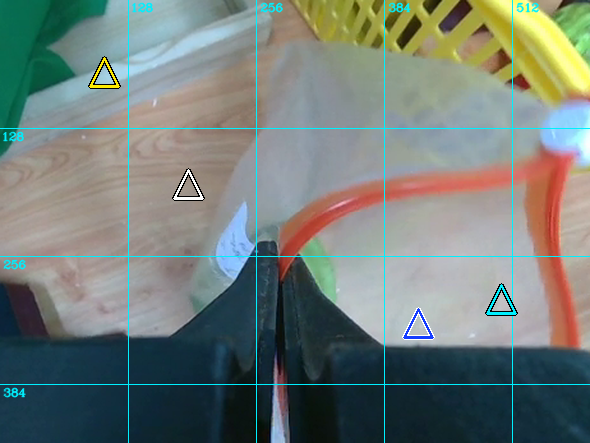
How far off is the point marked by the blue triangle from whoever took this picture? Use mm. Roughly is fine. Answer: 428 mm
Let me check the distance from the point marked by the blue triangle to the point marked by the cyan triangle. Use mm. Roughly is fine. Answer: 81 mm
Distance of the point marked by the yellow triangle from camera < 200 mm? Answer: no
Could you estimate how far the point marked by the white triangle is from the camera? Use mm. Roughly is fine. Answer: 412 mm
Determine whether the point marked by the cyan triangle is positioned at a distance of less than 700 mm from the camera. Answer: yes
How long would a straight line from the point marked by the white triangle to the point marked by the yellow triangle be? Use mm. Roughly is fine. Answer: 109 mm
